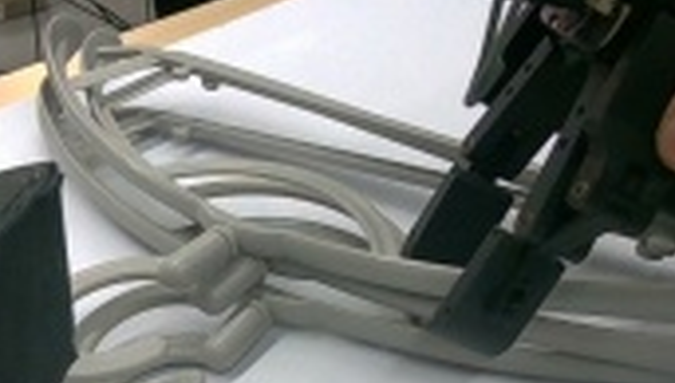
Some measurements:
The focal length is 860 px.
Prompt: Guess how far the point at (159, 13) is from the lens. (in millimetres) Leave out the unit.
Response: 1529

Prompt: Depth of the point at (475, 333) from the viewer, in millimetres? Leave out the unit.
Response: 250

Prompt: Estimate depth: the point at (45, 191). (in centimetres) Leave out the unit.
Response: 9.2

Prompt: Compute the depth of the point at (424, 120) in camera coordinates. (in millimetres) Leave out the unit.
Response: 453

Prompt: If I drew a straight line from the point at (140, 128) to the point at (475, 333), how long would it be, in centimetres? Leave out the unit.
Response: 24.6

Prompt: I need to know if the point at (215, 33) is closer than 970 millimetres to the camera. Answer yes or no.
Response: Yes.

